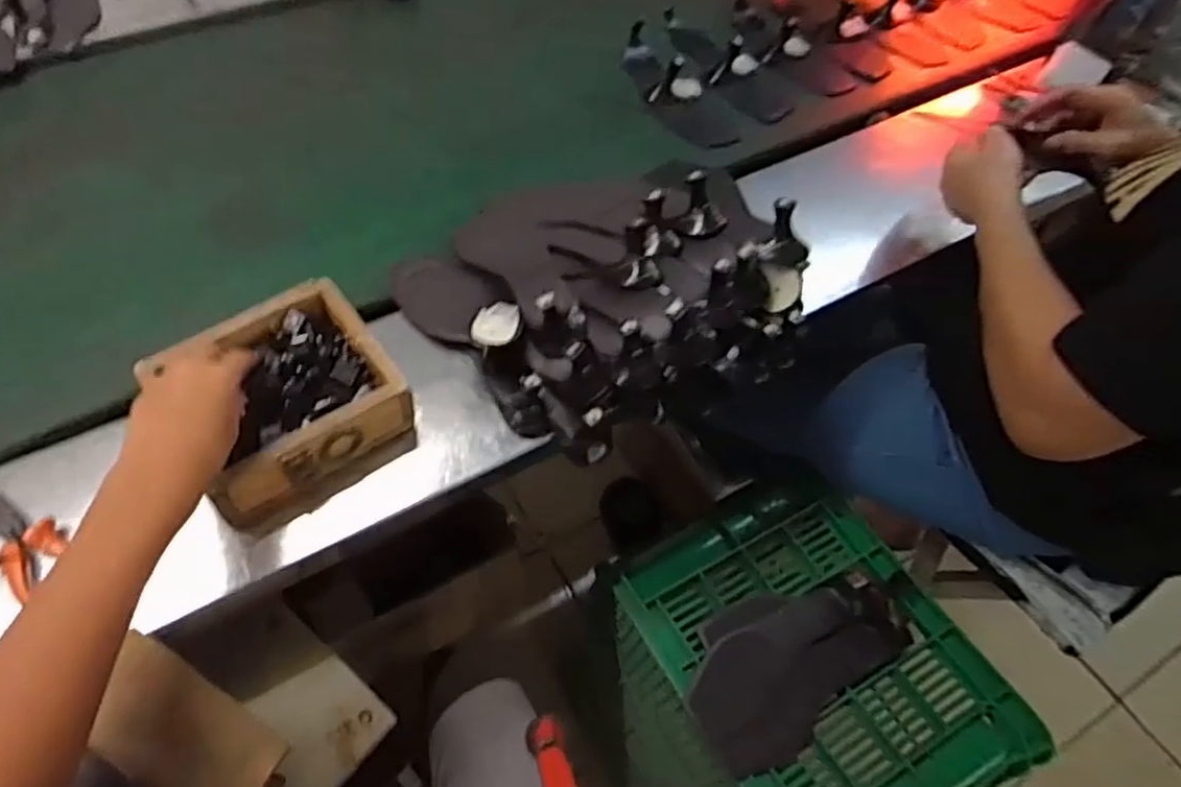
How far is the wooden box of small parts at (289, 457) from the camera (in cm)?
61.1
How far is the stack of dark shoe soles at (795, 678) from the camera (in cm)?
75.5
